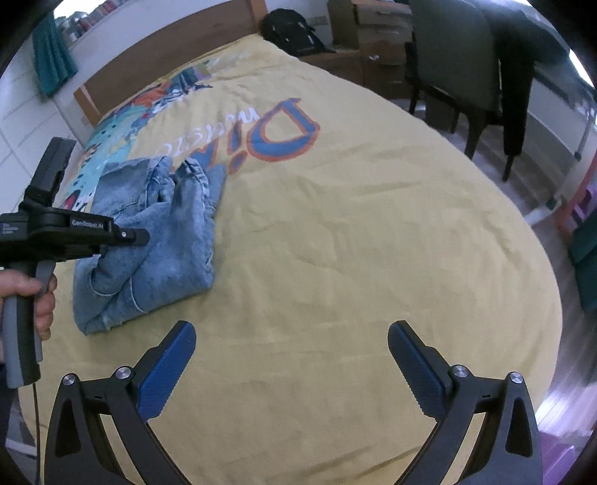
Prompt: Where in the image can you see the half-folded denim jacket? Answer "none" if you can't see it.
Response: [156, 238]

Prompt: what depth is the spot at [165, 221] at
Give it in mm. Number only.
Response: 270

Prompt: The yellow bedspread at pixel [335, 231] — depth in mm? Number only. Answer "none" if you can't see it.
Response: 246

Prompt: How far is the spot at [98, 266] from the spot at [379, 320] in mm? Number only.
Response: 324

